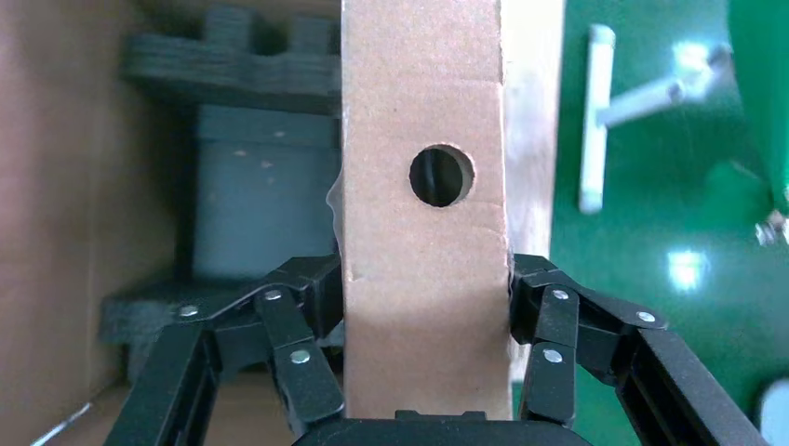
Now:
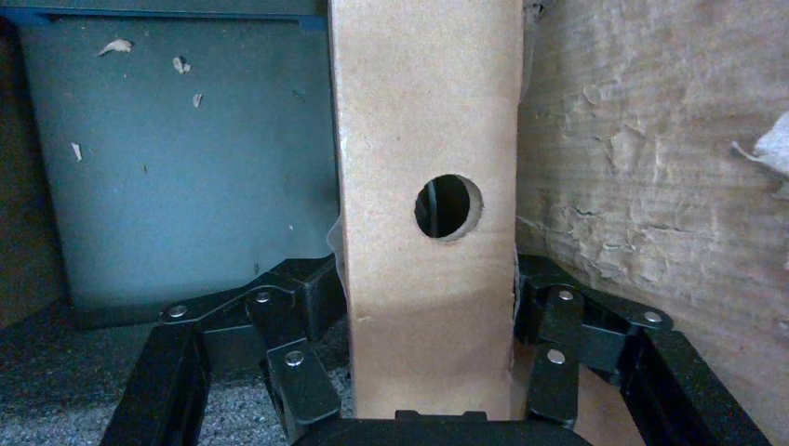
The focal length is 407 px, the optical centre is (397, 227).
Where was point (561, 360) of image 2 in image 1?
on the gripper
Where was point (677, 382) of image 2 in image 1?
on the gripper
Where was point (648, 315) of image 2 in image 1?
on the gripper
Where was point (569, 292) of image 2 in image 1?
on the gripper
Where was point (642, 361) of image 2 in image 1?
on the gripper
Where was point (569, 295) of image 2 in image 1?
on the gripper
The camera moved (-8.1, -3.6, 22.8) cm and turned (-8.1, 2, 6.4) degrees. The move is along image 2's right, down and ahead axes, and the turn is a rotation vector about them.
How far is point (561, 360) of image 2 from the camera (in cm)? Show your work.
Match in image 1: it moves with the camera, so can't triangulate
Depth ≈ 8.8 cm
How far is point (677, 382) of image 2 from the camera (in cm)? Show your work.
Match in image 1: it moves with the camera, so can't triangulate
Depth ≈ 8.4 cm
